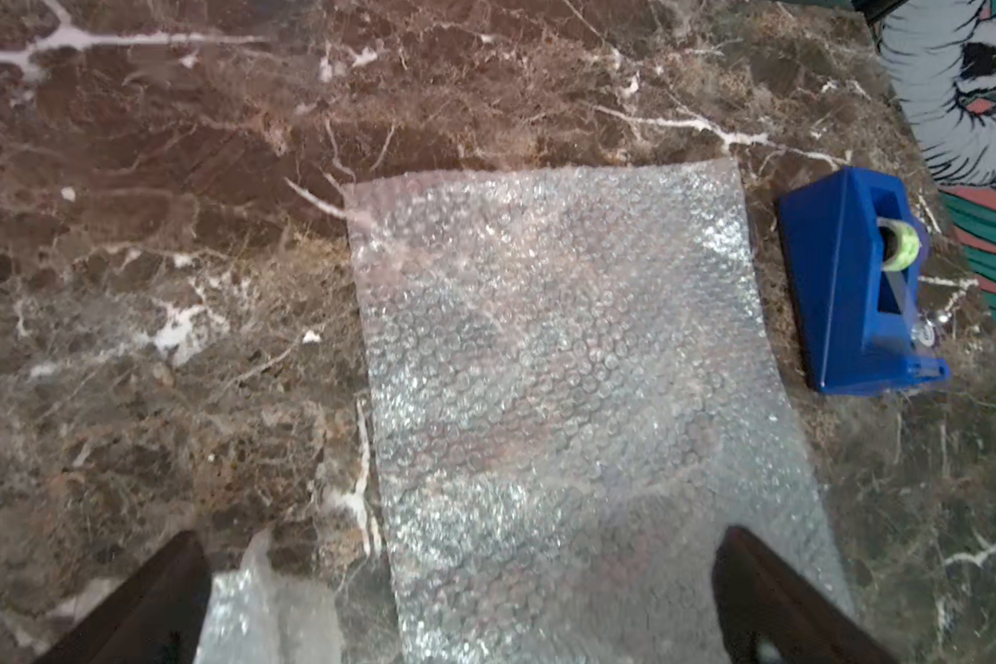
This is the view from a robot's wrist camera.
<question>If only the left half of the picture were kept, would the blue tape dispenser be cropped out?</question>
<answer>yes</answer>
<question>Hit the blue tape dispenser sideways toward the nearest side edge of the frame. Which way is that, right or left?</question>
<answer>right</answer>
